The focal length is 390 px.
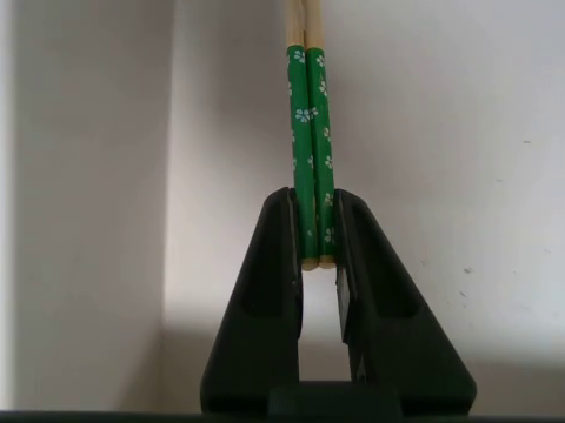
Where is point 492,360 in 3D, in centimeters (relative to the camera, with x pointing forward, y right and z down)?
(25.2, 13.9, 9.9)

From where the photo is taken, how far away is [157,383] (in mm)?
267

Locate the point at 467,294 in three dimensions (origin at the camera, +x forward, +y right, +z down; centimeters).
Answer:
(24.8, 12.1, 5.4)

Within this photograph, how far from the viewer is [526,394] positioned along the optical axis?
25.3cm

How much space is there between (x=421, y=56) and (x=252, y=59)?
0.335ft

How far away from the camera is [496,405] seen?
0.832 feet

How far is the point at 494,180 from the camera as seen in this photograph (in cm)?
23.4

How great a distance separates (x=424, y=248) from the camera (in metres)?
0.247

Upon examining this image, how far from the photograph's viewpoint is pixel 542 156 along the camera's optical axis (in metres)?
0.229

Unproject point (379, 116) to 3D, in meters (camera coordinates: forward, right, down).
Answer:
(0.236, 0.060, -0.058)

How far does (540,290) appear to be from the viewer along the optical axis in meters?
0.242

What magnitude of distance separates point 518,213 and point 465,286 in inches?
2.22

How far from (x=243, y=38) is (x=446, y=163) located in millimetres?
148

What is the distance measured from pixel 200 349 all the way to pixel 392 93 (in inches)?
8.47

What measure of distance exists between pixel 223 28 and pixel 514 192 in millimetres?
207

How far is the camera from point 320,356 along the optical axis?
23.3cm

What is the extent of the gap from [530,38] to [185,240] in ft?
0.802

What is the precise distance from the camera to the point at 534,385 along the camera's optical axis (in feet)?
0.823
